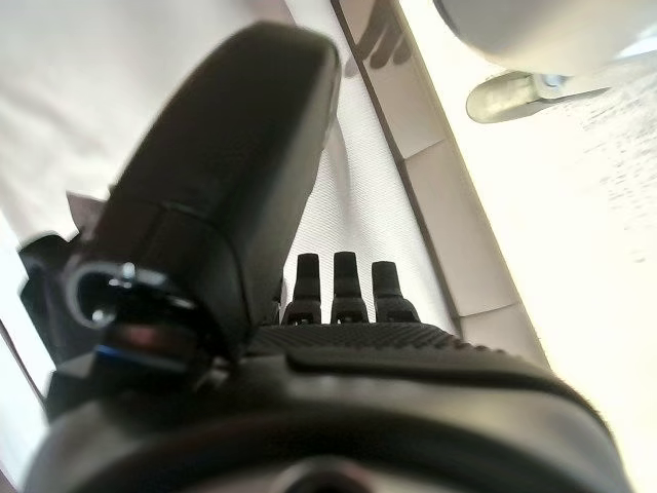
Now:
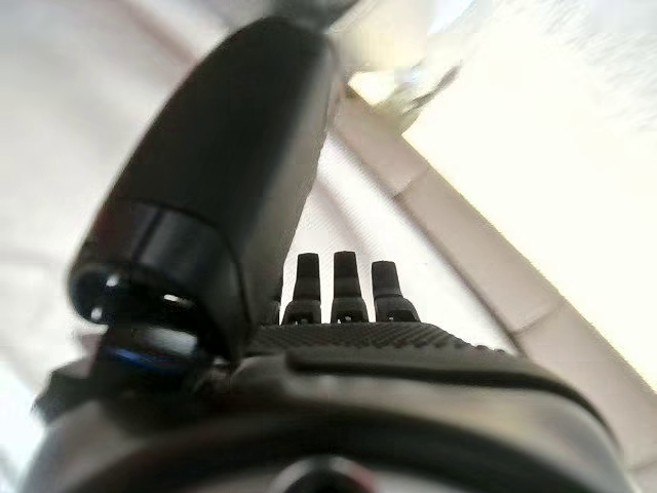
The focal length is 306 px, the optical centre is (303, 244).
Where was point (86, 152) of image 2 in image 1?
[124, 41]
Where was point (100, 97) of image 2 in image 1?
out of view
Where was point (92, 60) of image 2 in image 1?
out of view
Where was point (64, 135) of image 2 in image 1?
[107, 18]
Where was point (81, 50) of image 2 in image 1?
out of view
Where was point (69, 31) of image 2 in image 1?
out of view
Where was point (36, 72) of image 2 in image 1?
out of view
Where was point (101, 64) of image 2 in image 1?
out of view
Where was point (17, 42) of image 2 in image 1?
out of view
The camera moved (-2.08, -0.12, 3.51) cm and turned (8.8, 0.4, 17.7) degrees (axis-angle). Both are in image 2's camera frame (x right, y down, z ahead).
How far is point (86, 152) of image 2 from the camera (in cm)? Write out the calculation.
In image 1: (124, 41)
Lens distortion: small
With the camera's turn undone = (124, 41) rotated by (-8.8, -0.4, -17.7) degrees = (91, 159)
Shift in y = 159 - 152 = 7 px, too small to triangulate
Estimated depth: about 32.2 cm
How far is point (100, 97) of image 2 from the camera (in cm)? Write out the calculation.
In image 1: out of view, so can't triangulate
Estimated depth: about 31.7 cm
